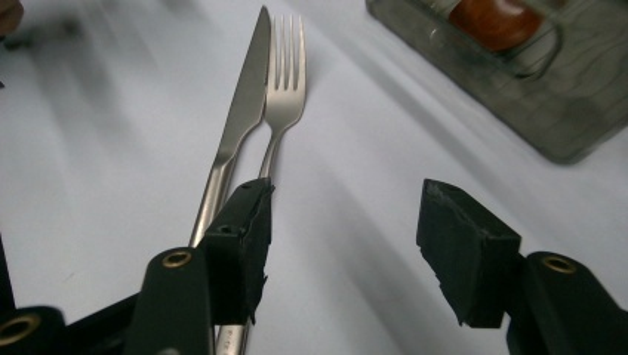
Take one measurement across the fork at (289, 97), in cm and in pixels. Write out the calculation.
Physical span ≈ 2.2 cm
Edge pixels: (267, 96), (304, 99)
Span in the image = sqrt((304 - 267)^2 + (99 - 96)^2) = 37 px
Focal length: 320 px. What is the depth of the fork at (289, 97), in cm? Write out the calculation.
Depth = focal length * physical span / span in the image = 320 * 2.2 / 37 = 19.0 cm
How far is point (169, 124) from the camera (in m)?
0.198
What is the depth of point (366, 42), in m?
0.194
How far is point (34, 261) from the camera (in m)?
0.179
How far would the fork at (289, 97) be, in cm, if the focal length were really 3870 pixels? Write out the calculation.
Depth = focal length * physical span / span in the image = 3870 * 2.2 / 37 = 230.1 cm
